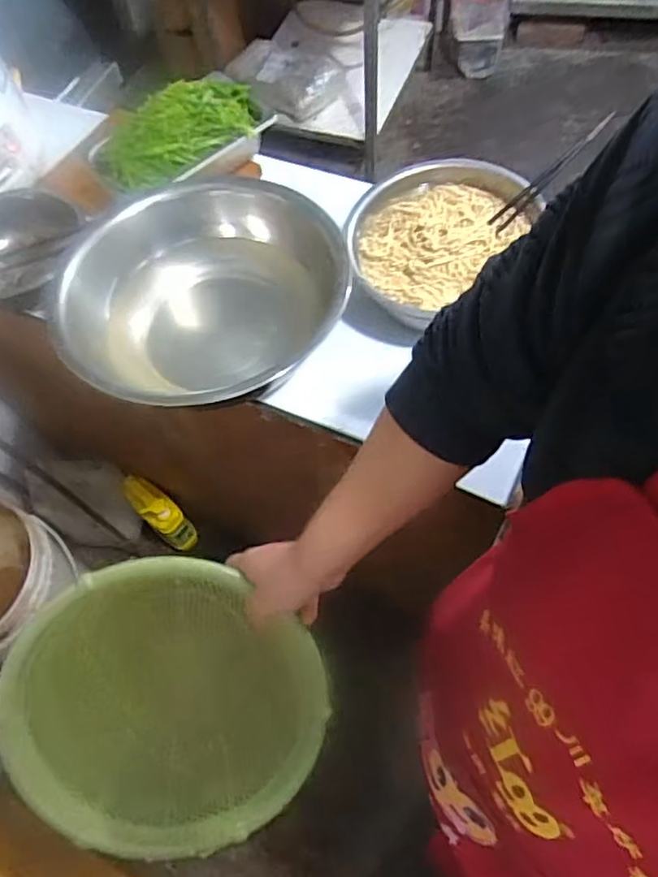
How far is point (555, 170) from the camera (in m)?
0.790
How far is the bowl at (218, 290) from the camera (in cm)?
80.7
